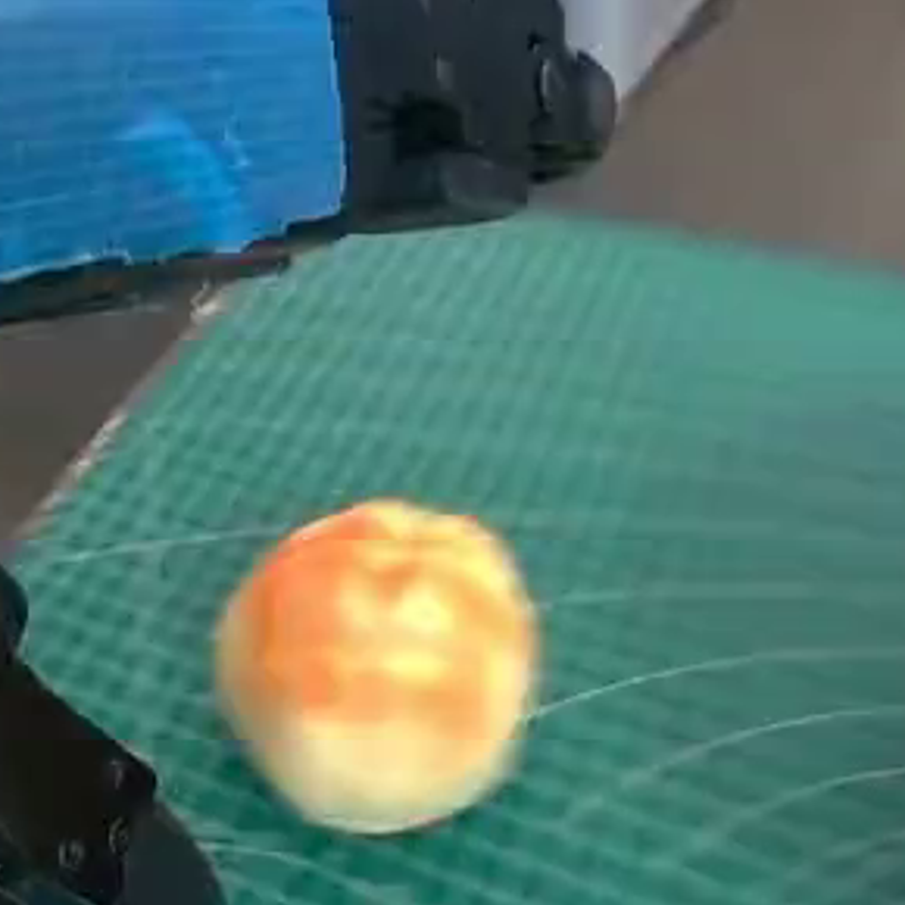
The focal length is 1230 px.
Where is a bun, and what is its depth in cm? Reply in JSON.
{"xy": [382, 660], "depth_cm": 26.3}
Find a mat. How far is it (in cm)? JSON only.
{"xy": [756, 594], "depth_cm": 32.1}
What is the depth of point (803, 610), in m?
0.317
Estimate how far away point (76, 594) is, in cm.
34.1
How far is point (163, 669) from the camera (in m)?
0.321
